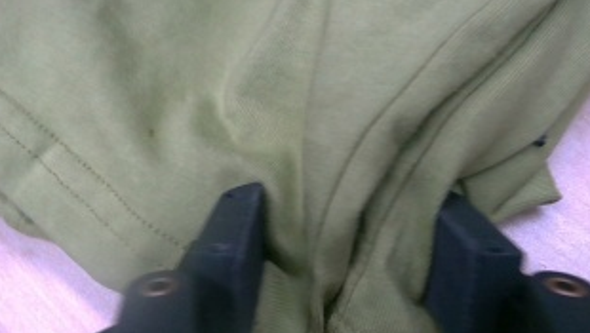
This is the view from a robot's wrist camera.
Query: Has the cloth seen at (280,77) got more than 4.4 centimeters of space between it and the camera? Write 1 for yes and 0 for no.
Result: 1
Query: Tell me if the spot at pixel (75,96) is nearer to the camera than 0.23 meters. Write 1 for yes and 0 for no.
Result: 1
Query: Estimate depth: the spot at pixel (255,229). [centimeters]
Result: The camera is 8.2 centimeters from the spot at pixel (255,229).
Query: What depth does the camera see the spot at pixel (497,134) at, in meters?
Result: Approximately 0.083 meters.
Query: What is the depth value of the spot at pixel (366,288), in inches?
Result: I'd estimate 3.1 inches.
